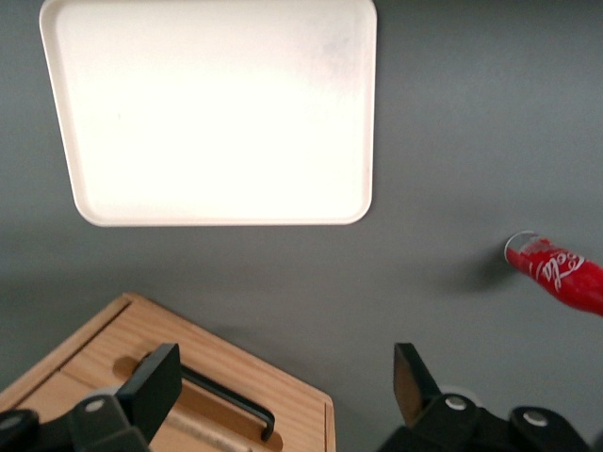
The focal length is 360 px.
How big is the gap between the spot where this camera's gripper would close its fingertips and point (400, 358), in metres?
0.052

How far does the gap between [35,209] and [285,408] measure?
16.65 inches

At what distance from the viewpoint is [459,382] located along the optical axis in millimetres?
543

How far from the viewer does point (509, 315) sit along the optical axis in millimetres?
510

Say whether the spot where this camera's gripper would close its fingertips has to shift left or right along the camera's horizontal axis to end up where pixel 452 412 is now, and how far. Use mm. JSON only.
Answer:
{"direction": "right", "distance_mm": 47}

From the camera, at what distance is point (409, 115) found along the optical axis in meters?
0.436

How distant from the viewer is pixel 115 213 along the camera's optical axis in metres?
0.474

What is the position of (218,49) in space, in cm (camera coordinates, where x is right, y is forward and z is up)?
(-10.2, 41.7, 20.5)

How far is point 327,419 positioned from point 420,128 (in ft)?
1.336

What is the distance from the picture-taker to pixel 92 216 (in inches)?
18.64

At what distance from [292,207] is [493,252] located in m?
0.275

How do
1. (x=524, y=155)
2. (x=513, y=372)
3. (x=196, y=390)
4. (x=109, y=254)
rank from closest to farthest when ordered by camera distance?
(x=196, y=390) < (x=524, y=155) < (x=109, y=254) < (x=513, y=372)

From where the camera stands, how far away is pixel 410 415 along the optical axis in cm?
11.4

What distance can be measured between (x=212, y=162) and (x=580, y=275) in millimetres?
421

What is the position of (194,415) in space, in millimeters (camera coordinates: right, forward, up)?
(-120, 389, -205)

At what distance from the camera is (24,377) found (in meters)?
0.332

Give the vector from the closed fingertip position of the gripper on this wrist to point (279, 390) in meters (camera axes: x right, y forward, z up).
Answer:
(-0.027, 0.344, -0.173)

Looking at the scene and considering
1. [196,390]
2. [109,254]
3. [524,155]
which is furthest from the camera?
[109,254]

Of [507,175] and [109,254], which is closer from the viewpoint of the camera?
[507,175]

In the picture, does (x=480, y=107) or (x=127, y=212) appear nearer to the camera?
(x=480, y=107)

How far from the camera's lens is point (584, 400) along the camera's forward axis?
0.548 m

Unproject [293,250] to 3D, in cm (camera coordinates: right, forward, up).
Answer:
(-1.7, 48.7, -3.2)

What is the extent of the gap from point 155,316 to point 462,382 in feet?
1.498

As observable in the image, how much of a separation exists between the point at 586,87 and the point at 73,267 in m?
0.694

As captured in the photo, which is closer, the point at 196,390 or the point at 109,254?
the point at 196,390

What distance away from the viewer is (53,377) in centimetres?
34.4

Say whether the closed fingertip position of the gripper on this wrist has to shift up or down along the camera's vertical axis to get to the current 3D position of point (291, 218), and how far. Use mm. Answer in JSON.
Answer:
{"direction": "up", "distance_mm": 63}
